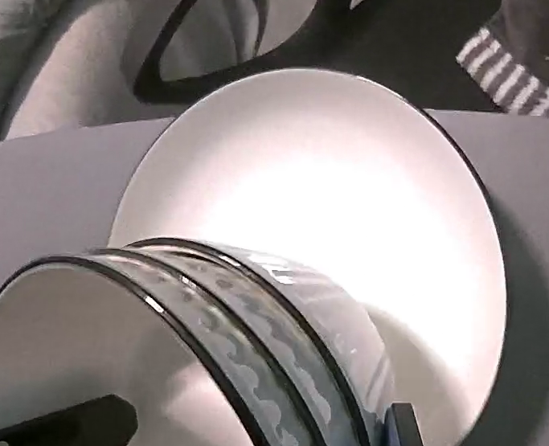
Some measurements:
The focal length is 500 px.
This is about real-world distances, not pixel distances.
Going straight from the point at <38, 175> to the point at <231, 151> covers 8 in.
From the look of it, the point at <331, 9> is 19 in from the camera.
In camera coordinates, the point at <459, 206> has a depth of 6 in.
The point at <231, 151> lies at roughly 8 in from the camera.
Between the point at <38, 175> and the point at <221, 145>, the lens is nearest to the point at <221, 145>.
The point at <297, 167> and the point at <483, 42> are 12 in apart.
